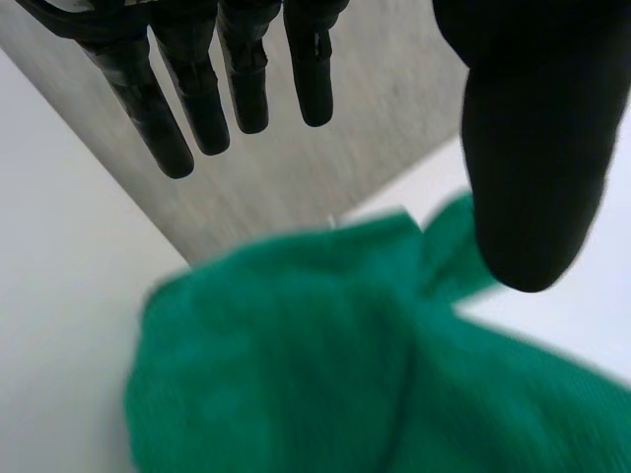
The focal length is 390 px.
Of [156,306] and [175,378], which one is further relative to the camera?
[156,306]

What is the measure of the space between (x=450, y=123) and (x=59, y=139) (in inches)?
18.97

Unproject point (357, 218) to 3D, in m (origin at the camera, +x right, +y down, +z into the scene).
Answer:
(0.054, -0.029, 0.515)

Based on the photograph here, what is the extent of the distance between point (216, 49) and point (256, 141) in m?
0.116

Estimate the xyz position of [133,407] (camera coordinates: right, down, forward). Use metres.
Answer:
(-0.105, 0.096, 0.220)

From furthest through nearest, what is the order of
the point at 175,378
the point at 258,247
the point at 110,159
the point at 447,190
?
1. the point at 110,159
2. the point at 447,190
3. the point at 258,247
4. the point at 175,378

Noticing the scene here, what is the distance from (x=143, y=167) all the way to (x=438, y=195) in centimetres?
35.6

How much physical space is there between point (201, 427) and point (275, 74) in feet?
1.338

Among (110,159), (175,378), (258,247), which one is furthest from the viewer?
(110,159)

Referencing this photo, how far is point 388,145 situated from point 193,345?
37.6 centimetres

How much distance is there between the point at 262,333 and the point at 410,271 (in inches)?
4.29

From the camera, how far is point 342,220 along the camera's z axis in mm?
542

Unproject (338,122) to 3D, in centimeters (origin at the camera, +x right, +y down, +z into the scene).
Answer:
(2.9, -15.4, 50.8)

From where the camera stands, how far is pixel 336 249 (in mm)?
282

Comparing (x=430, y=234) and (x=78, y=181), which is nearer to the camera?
(x=430, y=234)

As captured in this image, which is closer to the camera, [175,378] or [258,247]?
[175,378]

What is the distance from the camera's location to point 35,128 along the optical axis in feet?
1.297

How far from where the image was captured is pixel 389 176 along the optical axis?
53.9cm

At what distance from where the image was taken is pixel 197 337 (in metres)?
0.276

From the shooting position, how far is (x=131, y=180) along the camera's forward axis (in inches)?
19.08

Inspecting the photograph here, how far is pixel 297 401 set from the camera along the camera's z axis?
228mm

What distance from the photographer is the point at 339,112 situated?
0.505 metres

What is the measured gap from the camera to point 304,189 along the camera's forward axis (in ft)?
1.719
